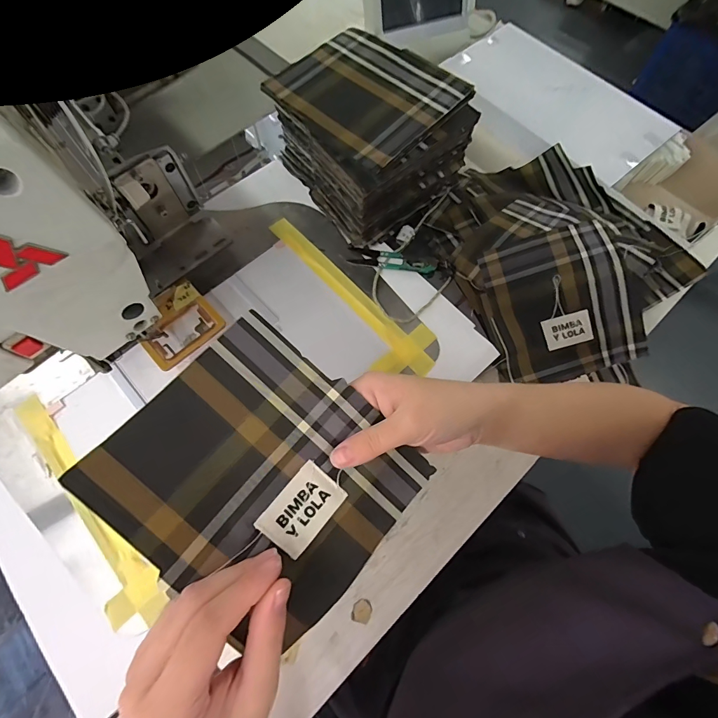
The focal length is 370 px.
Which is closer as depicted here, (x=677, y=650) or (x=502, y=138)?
(x=677, y=650)

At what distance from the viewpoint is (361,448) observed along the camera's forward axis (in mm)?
228

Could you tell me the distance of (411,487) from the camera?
25.1 centimetres

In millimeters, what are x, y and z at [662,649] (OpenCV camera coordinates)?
(158, 151, 194)

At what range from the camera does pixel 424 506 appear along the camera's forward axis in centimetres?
37.2

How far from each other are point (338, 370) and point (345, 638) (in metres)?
0.25

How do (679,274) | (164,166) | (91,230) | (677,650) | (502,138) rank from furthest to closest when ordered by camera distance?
(502,138)
(679,274)
(164,166)
(91,230)
(677,650)

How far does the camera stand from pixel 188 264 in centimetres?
42.0

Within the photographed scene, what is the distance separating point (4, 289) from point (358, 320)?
290mm

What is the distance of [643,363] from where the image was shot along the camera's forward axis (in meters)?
1.82

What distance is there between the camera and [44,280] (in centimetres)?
23.7

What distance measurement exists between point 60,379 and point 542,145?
0.65 meters

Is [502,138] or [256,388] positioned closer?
[256,388]

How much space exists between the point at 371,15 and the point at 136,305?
521 mm

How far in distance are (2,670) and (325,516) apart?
1.108ft

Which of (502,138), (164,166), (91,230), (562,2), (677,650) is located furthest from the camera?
(562,2)

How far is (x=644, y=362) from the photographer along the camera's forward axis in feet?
6.01

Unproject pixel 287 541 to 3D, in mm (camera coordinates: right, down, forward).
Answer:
(-43, 110, 226)

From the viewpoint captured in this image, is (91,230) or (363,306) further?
(363,306)

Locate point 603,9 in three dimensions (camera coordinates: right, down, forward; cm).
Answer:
(120.2, -172.1, 184.3)

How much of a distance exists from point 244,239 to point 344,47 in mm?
235

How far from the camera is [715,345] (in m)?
1.58

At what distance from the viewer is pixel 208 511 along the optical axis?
0.22 metres
